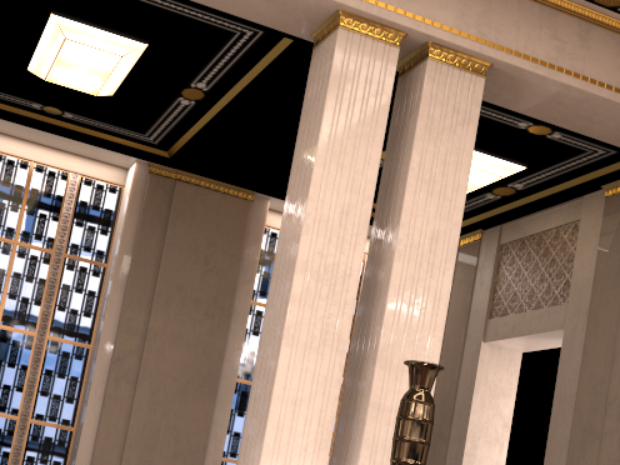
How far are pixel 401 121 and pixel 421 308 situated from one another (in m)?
2.10

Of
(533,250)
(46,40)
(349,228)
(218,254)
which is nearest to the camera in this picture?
(349,228)

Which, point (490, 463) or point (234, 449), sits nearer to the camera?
point (490, 463)

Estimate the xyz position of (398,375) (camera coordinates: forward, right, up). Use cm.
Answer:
(1114, 90, -145)

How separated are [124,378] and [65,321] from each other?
1.37 metres

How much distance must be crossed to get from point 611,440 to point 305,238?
5.08 meters

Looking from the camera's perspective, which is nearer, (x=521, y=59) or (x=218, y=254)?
(x=521, y=59)

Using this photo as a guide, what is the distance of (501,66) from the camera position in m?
12.2

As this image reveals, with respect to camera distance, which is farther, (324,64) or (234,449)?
(234,449)

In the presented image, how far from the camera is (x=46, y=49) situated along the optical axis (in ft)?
45.9

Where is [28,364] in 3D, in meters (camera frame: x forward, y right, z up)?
(16.91, -4.39, -2.04)

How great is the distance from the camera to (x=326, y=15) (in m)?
11.7

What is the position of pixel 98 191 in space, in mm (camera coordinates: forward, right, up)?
(17855, -3407, 640)

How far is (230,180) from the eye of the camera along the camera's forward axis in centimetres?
1775

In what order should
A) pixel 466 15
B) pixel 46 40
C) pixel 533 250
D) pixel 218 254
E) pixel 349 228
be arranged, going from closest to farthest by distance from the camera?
pixel 349 228 → pixel 466 15 → pixel 46 40 → pixel 533 250 → pixel 218 254

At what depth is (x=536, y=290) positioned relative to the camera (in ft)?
53.0

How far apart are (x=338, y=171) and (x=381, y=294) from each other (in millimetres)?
1322

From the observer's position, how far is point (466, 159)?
39.0ft

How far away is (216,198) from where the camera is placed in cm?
1791

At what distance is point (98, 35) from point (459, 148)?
4.57m

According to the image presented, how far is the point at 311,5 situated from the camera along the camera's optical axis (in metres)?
11.6

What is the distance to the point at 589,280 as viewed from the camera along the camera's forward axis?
14909 millimetres

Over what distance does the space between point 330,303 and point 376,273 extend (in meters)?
0.88
